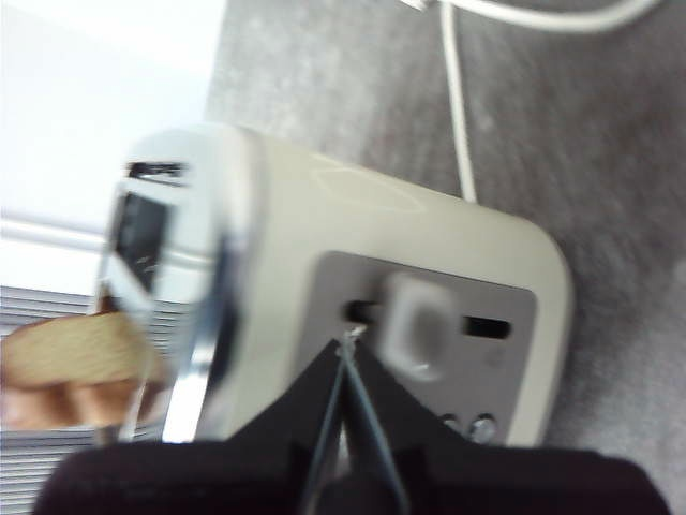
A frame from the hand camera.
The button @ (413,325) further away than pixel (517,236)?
No
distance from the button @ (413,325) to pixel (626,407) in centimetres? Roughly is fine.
13
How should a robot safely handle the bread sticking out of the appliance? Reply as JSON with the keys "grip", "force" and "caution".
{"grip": "pinch the slice across its flat faces", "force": "light, so it doesn't crush or tear", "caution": "it and the metal around it may be hot"}
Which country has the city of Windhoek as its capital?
Namibia
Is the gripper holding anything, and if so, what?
The gripper doesn't appear to be holding anything; its dark fingers are in front of the appliance's control panel.
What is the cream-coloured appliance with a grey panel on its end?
A toaster
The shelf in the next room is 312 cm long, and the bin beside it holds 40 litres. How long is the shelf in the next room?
312 cm
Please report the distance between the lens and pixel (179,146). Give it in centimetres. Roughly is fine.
19
